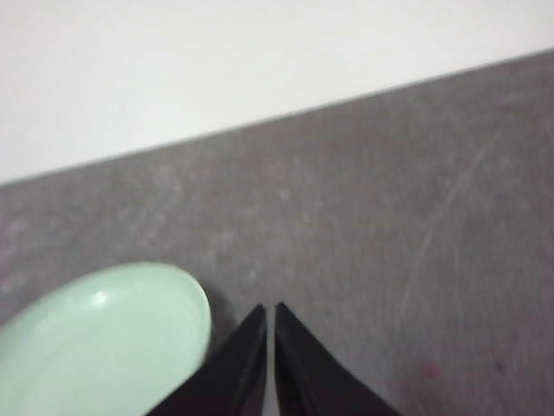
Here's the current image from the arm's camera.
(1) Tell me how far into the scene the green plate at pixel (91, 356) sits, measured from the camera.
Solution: Roughly 0.33 metres.
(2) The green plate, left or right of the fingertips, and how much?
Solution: 0.14 metres left.
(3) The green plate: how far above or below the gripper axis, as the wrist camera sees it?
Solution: 0.15 metres down.
